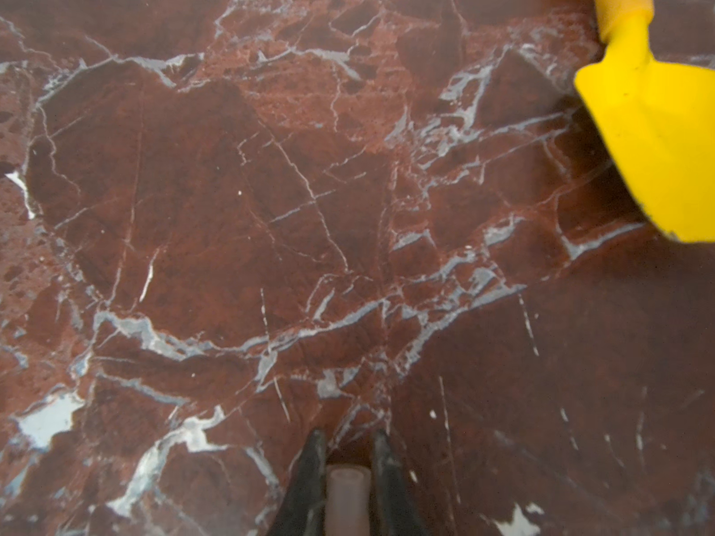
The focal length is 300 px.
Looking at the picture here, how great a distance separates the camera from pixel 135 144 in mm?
131

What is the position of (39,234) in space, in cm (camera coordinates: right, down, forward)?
(-13.1, -1.3, 11.8)

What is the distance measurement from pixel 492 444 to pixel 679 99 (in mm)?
149

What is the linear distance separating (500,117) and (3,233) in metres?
0.215

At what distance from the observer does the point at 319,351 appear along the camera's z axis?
0.107 metres

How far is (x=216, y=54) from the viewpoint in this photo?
146 mm

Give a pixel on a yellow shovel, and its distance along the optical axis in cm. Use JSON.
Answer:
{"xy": [687, 153], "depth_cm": 11.7}

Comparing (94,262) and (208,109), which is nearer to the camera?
(94,262)

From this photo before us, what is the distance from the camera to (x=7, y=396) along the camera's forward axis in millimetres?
100

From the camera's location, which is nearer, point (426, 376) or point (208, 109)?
point (426, 376)

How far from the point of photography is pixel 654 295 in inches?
4.53

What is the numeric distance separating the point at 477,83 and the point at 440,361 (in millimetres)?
118

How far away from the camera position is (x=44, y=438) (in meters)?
0.097

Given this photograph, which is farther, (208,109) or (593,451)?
(208,109)

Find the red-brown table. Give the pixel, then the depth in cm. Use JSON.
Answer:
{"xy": [204, 186], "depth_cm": 12.5}

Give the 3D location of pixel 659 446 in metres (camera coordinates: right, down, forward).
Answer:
(0.097, 0.054, 0.101)

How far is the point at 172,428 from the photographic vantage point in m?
0.099

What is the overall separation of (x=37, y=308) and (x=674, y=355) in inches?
9.13

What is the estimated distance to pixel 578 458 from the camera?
9.9 cm
